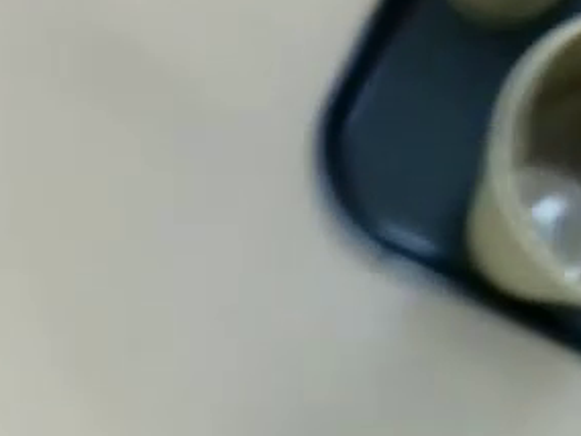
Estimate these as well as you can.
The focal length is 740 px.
> In this picture, how far from the camera is pixel column 469, row 353?
A. 13.4 inches
B. 3.0 inches
C. 6.3 inches
A. 13.4 inches
> Guess how far pixel column 394, row 341 is from the lens.
A. 13.6 inches
B. 24.2 inches
A. 13.6 inches
> How far back from the lens is pixel column 365, row 320?
A. 23.6 inches
B. 13.7 inches
B. 13.7 inches
